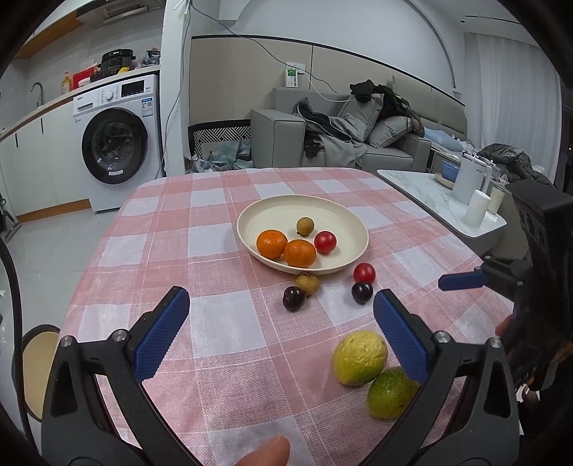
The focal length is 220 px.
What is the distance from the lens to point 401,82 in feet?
6.74

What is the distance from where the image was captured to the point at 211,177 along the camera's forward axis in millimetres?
628

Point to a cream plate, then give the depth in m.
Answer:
[344, 215], 0.441 m

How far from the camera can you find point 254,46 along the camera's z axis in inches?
61.39

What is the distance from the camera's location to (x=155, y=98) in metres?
1.17

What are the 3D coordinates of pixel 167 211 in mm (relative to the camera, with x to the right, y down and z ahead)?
(-261, -33, 459)

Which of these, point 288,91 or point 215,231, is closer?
point 215,231

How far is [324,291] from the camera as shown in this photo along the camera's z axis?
0.30 metres

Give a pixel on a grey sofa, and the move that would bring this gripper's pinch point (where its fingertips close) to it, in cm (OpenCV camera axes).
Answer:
(386, 160), offset (88.7, -58.2, 150.9)

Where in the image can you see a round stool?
(36, 366)

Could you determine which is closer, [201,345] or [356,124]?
[201,345]

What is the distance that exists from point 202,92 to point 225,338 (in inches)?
82.64

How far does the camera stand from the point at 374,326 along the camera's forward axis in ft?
0.82

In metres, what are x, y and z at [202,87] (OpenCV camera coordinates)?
(-0.728, -1.272, 1.649)

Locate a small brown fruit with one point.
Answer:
(305,226)

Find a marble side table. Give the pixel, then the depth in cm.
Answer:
[441, 201], 90.8 cm

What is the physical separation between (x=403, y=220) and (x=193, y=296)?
19.15 inches

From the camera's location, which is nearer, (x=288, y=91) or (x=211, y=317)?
(x=211, y=317)

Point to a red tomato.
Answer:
[364,272]

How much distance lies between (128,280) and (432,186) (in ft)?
4.72

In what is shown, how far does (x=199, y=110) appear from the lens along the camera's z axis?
1760 millimetres

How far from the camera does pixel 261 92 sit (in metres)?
1.84

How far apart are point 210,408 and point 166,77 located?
1.72m
